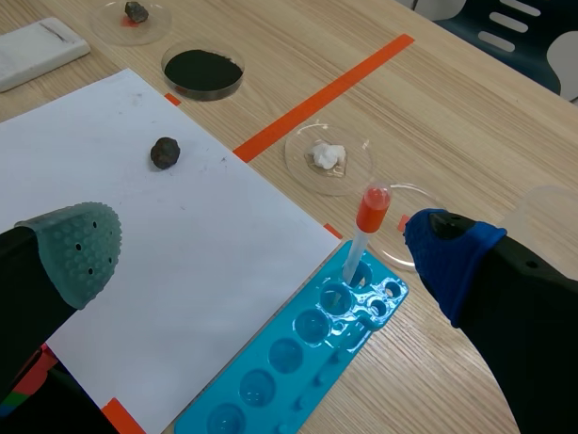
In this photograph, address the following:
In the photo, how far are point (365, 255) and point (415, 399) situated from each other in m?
0.12

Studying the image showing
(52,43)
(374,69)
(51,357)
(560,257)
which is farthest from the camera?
(374,69)

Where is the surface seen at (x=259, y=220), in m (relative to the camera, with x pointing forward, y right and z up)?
(0.325, -0.026, -0.003)

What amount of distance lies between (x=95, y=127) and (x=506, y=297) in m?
0.37

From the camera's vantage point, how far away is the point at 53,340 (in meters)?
0.26

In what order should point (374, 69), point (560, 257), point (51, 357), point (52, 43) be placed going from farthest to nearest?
1. point (374, 69)
2. point (52, 43)
3. point (560, 257)
4. point (51, 357)

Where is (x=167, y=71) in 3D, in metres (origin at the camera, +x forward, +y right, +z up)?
(0.400, -0.133, 0.159)

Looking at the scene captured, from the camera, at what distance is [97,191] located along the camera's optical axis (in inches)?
12.56

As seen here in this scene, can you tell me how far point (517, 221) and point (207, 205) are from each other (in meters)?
0.30

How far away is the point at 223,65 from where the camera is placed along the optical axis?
0.42 metres

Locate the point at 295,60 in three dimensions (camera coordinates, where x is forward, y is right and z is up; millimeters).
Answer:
(442, 7, 190)

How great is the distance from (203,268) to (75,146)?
0.562 feet

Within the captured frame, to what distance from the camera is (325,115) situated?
1.318ft

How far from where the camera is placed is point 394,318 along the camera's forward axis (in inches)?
11.66

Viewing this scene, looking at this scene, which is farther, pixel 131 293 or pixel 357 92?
pixel 357 92

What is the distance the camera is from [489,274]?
0.273ft

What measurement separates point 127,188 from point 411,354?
0.27 meters

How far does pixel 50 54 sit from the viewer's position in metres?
0.37

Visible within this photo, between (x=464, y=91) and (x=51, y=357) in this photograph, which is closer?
(x=51, y=357)

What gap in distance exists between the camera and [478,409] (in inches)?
10.57

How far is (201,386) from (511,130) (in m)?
0.43

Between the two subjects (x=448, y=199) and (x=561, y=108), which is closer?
(x=448, y=199)

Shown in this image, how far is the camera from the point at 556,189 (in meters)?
0.38
